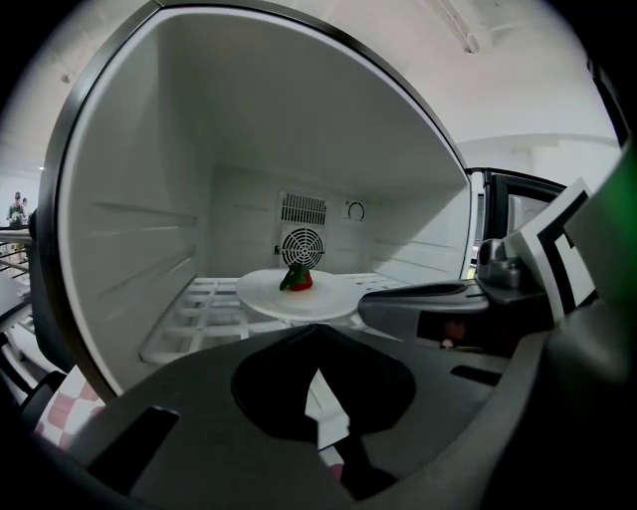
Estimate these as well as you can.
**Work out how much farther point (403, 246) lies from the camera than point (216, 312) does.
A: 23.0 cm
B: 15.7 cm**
B: 15.7 cm

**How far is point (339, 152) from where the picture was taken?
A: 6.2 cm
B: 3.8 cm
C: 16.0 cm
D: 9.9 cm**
C: 16.0 cm

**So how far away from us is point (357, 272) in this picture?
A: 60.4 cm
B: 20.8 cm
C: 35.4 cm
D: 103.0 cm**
C: 35.4 cm

